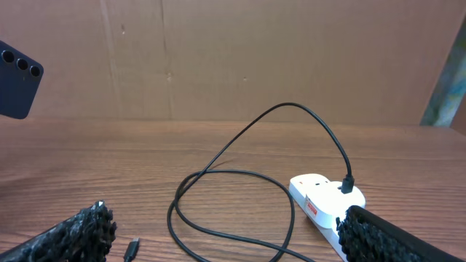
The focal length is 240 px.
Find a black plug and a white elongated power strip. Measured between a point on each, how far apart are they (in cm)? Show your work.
Black plug: pixel (348, 180), depth ≈ 28.6 cm
White elongated power strip: pixel (324, 203), depth ≈ 28.4 cm
Offset in the image plane ≈ 4.0 cm
Depth offset = 28.6 − 28.4 = 0.2 cm
Total distance = √(offset in the image plane² + depth offset²) = √(4.0² + 0.2²) = 4.0 cm
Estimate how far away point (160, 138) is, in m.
0.541
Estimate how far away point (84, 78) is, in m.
0.604
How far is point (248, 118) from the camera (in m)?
0.634
